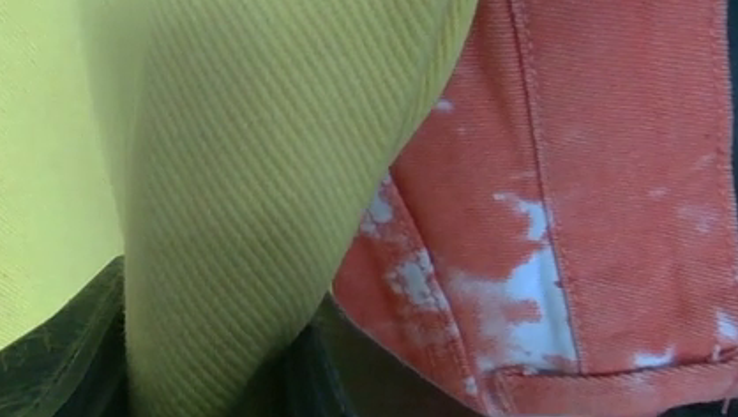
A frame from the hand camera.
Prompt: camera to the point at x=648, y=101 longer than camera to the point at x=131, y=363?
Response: Yes.

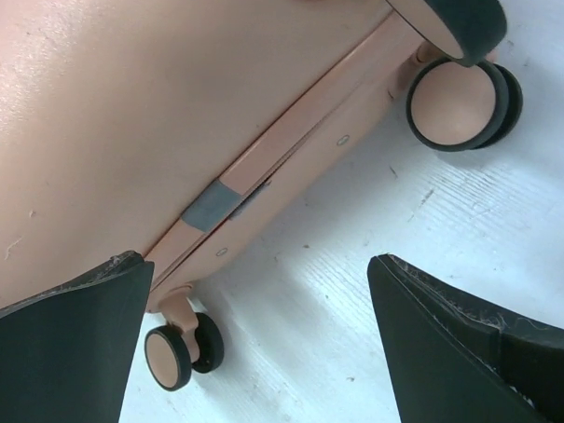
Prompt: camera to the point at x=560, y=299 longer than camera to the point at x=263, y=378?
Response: No.

